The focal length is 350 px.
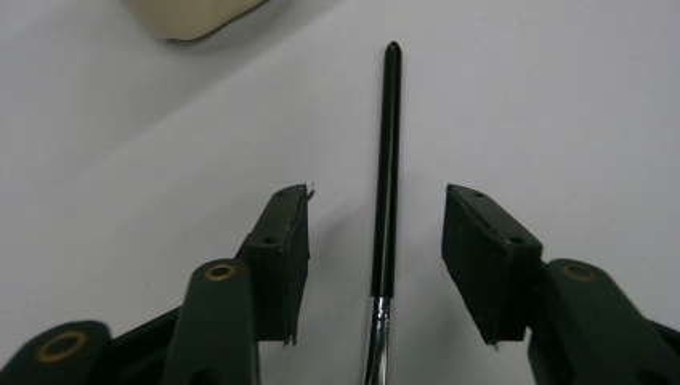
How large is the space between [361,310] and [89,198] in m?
0.11

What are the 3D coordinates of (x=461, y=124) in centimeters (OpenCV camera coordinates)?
(4.7, -2.7, 13.5)

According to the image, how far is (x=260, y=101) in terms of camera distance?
0.471 feet

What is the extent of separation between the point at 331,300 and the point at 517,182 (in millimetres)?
79

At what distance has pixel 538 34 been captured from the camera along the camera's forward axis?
148 millimetres

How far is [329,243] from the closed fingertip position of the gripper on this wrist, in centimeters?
1.9

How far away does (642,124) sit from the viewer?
0.431 ft

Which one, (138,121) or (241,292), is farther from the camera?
(138,121)

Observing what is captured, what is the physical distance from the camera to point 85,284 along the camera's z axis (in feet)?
0.40

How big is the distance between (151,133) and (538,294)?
144mm

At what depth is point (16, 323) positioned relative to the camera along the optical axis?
119mm

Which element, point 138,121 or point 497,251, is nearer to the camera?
point 497,251

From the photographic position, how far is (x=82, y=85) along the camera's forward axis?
0.15 m

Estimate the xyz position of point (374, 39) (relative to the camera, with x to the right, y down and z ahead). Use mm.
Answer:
(15, -67, 151)

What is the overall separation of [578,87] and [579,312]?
11.7cm

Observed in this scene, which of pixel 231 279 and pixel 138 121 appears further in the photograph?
pixel 138 121

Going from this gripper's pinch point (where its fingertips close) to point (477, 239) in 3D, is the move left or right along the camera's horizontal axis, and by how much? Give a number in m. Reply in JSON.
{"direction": "right", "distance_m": 0.021}

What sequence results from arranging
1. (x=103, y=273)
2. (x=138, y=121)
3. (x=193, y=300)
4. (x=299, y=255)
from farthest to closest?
(x=138, y=121), (x=103, y=273), (x=299, y=255), (x=193, y=300)

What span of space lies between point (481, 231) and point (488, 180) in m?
0.06

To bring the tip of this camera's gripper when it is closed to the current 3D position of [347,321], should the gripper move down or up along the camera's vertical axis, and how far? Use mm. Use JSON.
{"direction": "down", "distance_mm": 35}

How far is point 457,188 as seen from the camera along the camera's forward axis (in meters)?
0.09

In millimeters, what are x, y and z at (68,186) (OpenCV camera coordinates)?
(-107, -2, 135)

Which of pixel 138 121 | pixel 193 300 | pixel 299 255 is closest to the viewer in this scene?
pixel 193 300

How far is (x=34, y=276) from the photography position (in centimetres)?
12.4

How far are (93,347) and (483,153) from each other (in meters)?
0.13

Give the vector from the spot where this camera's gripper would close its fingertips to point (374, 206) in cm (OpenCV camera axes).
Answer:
(0.3, -0.3, 1.3)

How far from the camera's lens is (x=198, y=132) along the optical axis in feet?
0.46
